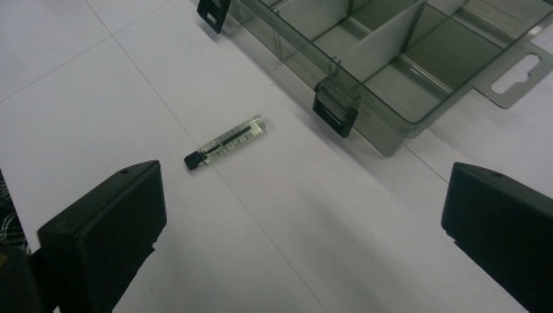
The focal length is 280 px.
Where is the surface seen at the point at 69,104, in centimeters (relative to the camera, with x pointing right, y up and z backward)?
(-14.4, 3.6, -19.6)

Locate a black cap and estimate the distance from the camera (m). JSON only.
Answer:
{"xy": [193, 161], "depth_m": 0.163}

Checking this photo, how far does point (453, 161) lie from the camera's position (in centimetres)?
15.7

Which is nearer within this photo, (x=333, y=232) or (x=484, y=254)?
(x=484, y=254)

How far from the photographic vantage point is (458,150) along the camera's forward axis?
0.521 ft

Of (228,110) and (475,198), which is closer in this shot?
(475,198)

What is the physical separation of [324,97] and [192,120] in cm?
8.6

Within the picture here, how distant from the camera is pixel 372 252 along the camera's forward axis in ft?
0.469

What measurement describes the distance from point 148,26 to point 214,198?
153mm

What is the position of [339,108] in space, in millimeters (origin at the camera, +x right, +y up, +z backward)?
(33, 24, -145)

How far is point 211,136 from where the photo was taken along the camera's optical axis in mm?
177

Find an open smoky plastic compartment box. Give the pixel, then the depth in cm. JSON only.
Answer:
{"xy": [404, 59], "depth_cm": 18.4}

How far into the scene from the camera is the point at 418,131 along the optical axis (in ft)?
0.415

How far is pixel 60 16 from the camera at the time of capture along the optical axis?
0.765 feet

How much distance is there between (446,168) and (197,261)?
14.4 centimetres

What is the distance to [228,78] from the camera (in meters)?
0.193

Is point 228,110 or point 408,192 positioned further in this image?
point 228,110

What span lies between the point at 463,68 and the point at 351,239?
0.368 feet

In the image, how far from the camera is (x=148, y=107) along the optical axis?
190 millimetres
